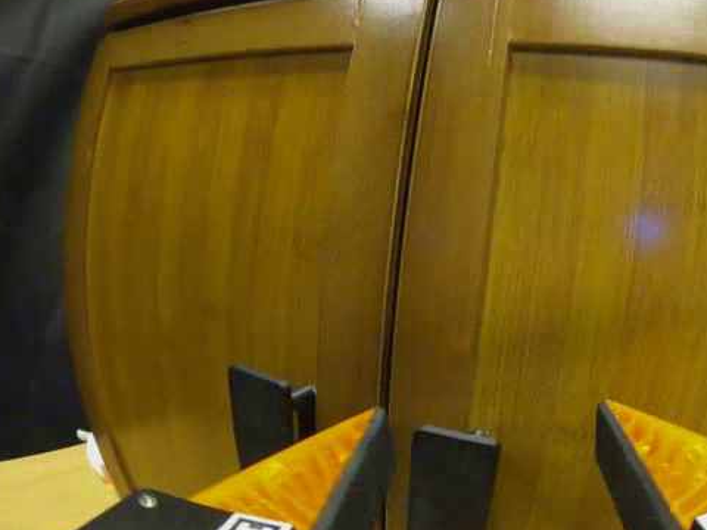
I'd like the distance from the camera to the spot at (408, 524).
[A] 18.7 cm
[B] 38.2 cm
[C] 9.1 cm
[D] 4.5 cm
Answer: A
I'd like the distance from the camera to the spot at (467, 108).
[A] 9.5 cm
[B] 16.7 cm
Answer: B
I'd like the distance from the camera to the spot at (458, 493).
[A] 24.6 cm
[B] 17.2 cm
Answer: B
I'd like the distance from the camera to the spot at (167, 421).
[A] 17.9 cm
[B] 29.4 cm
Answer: B
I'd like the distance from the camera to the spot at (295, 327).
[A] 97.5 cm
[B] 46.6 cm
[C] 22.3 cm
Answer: C
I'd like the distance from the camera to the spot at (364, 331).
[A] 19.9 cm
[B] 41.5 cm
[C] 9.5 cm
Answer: A
